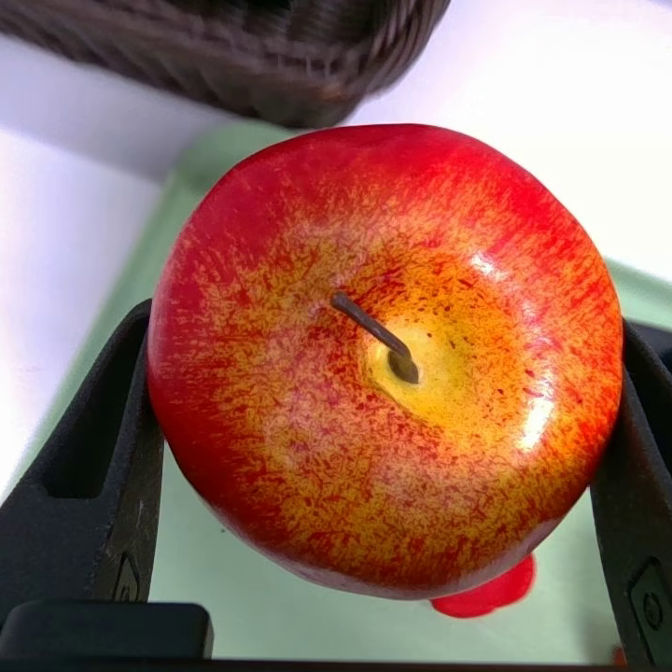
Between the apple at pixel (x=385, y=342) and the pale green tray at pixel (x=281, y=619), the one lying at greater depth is the pale green tray.
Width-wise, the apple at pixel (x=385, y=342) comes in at 6.9 centimeters.
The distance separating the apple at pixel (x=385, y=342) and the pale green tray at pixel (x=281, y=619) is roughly 21.0 centimeters.
